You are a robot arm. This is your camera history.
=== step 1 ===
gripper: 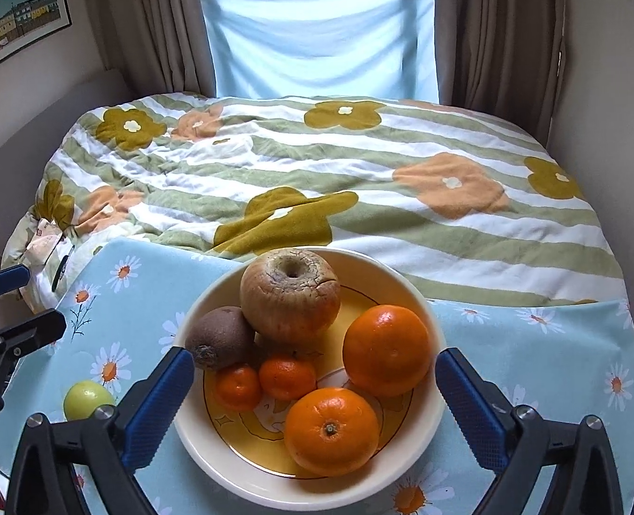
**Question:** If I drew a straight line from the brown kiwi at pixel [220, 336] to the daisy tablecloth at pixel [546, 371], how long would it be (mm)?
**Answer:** approximately 271 mm

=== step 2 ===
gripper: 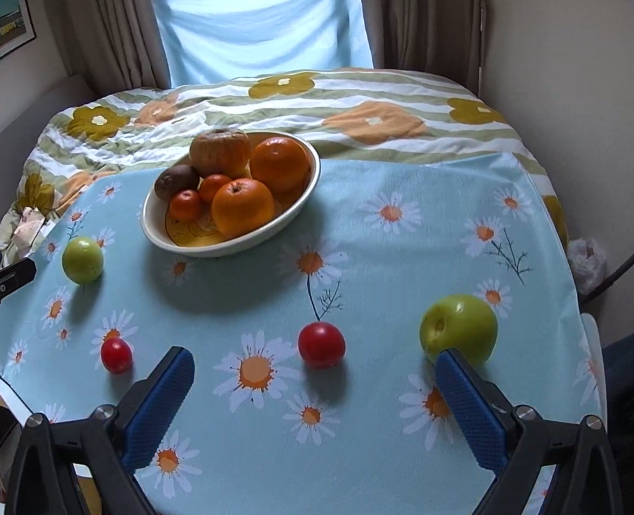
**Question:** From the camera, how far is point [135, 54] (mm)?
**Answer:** approximately 1035 mm

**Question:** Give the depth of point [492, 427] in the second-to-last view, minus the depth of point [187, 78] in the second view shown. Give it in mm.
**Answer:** -1268 mm

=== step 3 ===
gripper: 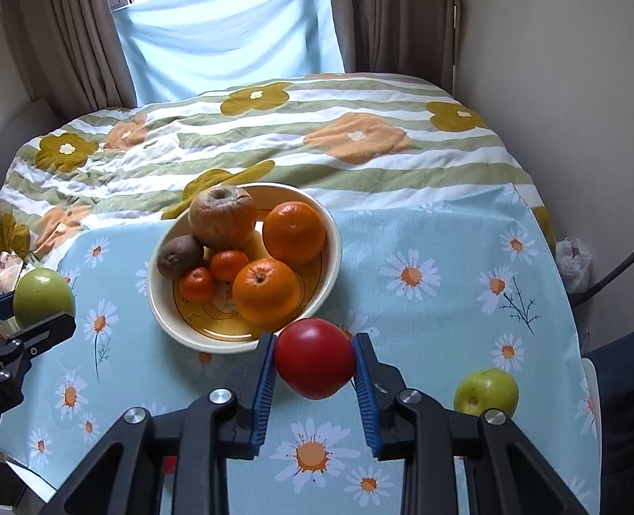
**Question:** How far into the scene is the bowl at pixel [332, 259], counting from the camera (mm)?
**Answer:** approximately 262 mm

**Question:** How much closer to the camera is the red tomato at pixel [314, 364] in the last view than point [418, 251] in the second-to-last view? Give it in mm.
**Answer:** 151 mm

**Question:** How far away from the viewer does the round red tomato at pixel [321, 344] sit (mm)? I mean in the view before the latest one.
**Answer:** approximately 180 mm

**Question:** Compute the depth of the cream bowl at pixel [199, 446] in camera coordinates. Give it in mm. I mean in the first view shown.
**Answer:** approximately 148 mm

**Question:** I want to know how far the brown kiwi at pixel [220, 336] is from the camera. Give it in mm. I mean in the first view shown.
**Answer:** approximately 176 mm

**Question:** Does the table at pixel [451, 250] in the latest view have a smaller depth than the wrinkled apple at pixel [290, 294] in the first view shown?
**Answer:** nope

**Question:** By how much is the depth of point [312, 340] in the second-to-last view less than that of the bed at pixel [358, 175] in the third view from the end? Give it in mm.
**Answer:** 495 mm

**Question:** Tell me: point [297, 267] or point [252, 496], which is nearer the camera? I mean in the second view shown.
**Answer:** point [252, 496]

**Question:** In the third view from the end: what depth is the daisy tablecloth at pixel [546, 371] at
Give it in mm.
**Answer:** approximately 178 mm

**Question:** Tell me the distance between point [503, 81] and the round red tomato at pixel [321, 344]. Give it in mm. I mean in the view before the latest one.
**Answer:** approximately 1300 mm

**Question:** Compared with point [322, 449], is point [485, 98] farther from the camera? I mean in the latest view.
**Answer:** yep

